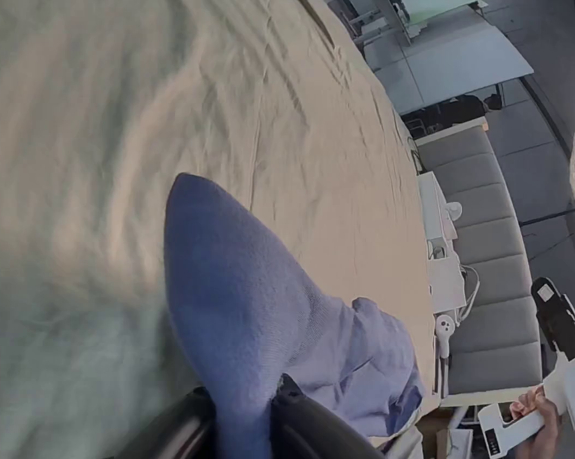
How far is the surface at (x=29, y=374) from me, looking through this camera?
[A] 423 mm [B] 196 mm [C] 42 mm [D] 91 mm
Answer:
D
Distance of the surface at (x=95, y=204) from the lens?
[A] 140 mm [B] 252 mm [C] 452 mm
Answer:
A
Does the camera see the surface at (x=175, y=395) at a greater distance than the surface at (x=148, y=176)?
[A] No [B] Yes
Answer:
A
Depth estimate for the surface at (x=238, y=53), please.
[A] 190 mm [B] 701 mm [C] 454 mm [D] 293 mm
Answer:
D
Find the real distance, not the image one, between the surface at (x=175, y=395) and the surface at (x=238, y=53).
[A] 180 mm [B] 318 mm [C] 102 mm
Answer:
B
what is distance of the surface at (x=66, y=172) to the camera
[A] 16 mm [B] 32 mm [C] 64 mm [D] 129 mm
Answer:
D
